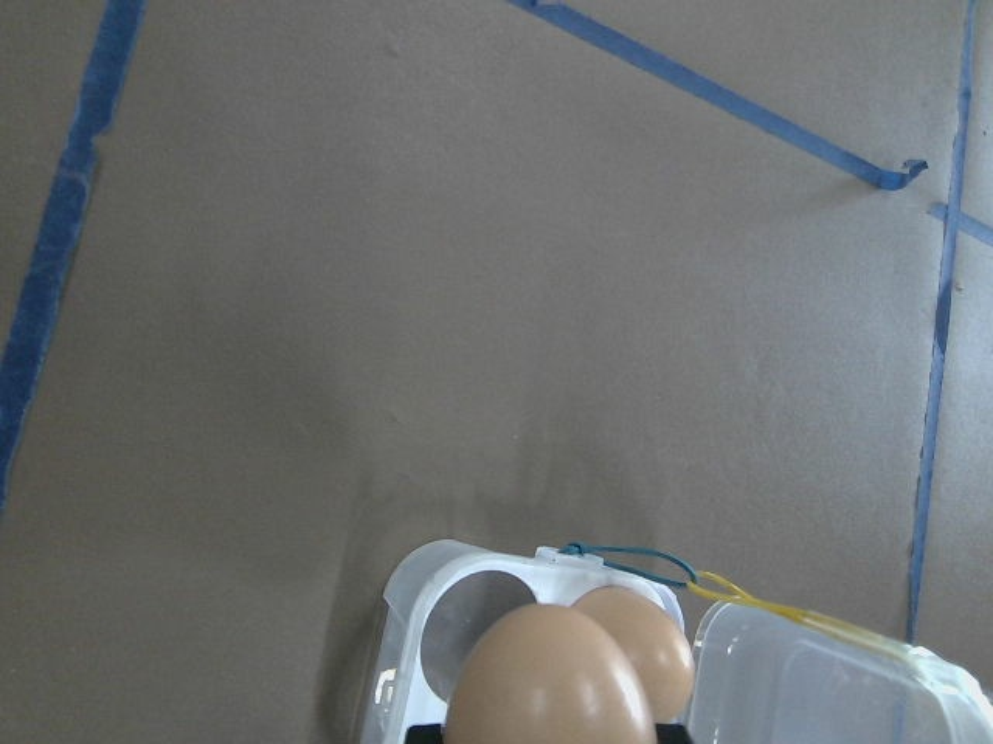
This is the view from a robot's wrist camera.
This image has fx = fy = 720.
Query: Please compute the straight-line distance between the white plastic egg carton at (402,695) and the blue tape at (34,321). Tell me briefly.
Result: Estimated: 150 mm.
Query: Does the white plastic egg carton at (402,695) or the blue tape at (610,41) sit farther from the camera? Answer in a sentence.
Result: The blue tape is deeper.
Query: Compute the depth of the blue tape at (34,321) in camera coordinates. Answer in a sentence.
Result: It's 200 mm away.
